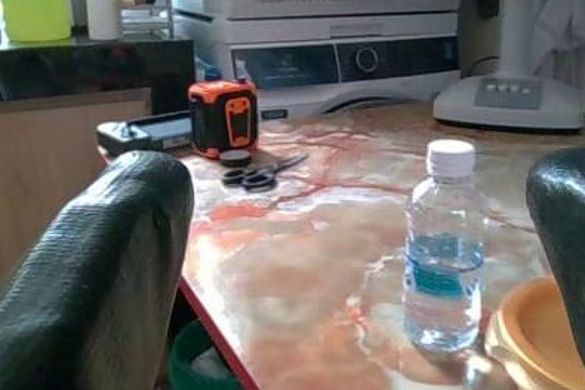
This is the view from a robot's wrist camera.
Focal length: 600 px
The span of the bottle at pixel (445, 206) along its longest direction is 13.9 centimeters.
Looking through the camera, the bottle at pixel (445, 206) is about 38.0 centimeters away.
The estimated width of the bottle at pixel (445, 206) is 4.9 centimeters.
